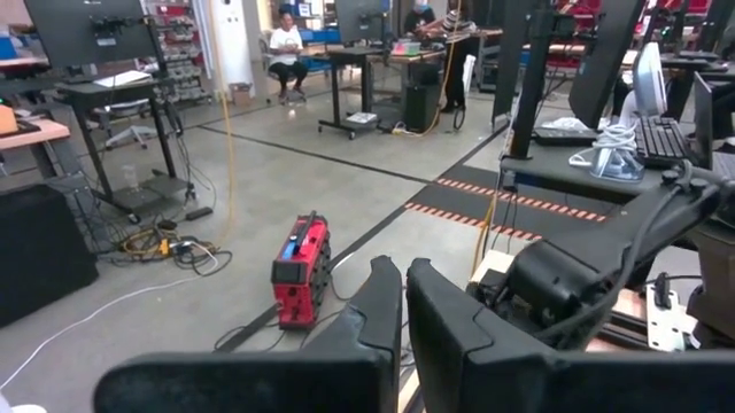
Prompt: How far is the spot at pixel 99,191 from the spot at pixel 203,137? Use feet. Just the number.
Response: 6

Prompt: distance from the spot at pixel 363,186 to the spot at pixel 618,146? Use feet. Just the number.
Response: 8

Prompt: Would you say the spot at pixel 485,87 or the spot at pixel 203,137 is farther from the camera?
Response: spot at pixel 485,87

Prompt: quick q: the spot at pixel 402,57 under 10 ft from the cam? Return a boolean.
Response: False

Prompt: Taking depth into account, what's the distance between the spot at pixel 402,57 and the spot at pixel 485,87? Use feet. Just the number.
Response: 7

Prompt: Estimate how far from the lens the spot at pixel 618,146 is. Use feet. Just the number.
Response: 3

